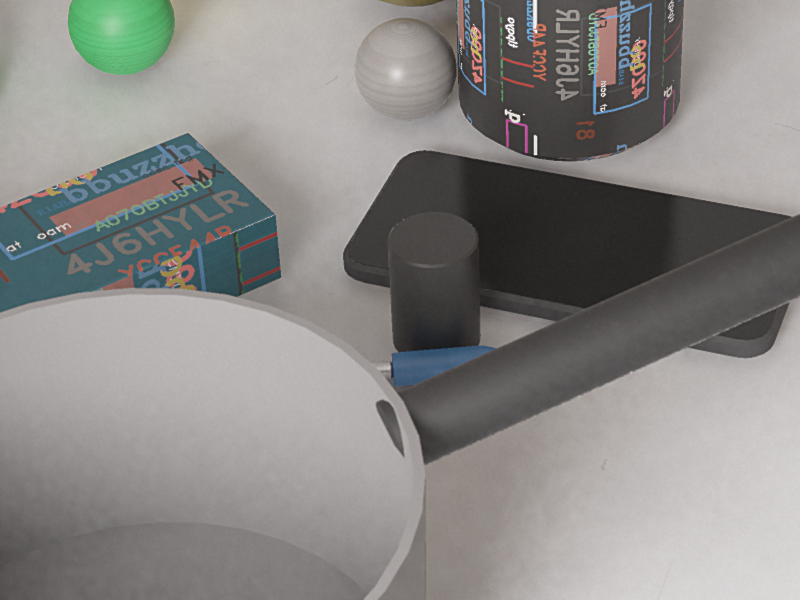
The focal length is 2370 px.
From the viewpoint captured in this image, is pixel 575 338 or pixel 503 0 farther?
pixel 503 0

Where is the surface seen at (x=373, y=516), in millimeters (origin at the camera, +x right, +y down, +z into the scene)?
(-8, 64, 700)

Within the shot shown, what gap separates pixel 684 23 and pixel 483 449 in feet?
0.881

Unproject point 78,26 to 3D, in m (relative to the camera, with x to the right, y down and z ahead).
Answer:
(-0.127, -0.108, 0.937)

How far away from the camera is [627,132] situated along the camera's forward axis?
0.892 m

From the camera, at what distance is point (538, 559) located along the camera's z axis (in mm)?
740

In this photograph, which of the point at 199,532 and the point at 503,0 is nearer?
the point at 199,532

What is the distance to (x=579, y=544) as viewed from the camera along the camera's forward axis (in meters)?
0.744

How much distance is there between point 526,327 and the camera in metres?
0.827

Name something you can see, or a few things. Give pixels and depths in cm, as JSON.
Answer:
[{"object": "ball", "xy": [405, 69], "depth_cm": 90.0}]

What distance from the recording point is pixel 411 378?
2.623 ft

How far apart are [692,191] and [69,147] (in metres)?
0.241

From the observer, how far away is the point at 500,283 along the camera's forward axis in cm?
83.4

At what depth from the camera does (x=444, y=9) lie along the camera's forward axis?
0.989 meters

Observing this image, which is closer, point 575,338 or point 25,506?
point 575,338

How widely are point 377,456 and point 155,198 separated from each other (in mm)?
199

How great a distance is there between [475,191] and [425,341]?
0.091 meters

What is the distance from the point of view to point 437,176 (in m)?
0.884
